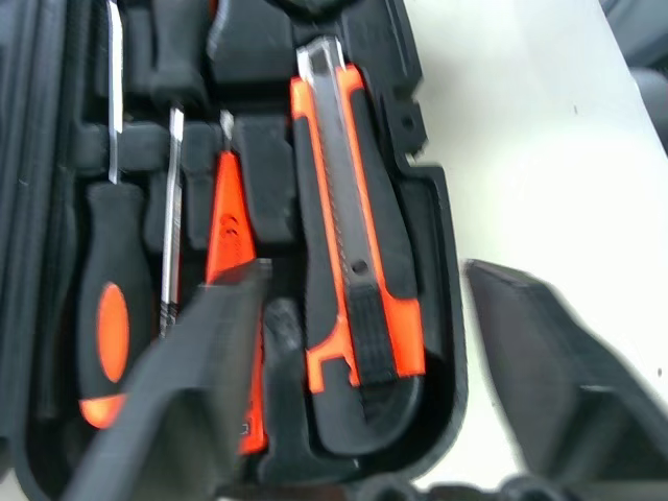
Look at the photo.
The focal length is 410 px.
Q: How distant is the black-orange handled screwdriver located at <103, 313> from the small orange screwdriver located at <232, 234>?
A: around 49 mm
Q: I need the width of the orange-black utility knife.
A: around 36 mm
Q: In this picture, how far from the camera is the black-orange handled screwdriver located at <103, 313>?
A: around 133 mm
